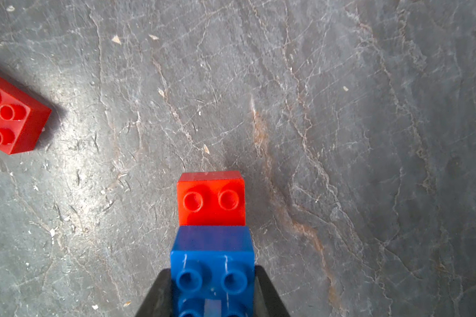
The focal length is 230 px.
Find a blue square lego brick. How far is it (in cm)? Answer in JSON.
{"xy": [211, 254], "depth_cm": 8.3}
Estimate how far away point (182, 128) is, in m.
0.157
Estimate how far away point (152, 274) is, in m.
0.174
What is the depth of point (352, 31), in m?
0.150
